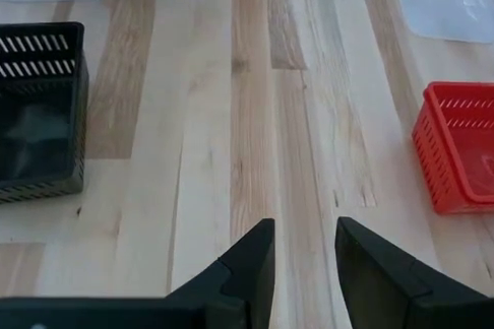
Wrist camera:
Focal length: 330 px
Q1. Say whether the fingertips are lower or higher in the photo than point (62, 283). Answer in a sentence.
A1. The fingertips are higher in the photo.

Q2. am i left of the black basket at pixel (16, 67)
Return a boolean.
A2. false

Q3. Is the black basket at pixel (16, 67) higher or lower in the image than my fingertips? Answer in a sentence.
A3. The black basket at pixel (16, 67) is higher in the image.

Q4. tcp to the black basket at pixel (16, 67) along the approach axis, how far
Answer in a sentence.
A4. Along where the gripper points, the separation between its tips and the black basket at pixel (16, 67) is 225 mm.

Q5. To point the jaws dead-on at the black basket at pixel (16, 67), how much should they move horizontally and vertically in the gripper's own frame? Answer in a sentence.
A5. The alignment correction needed for the black basket at pixel (16, 67) in gripper coordinates is 251 mm left and 46 mm up.

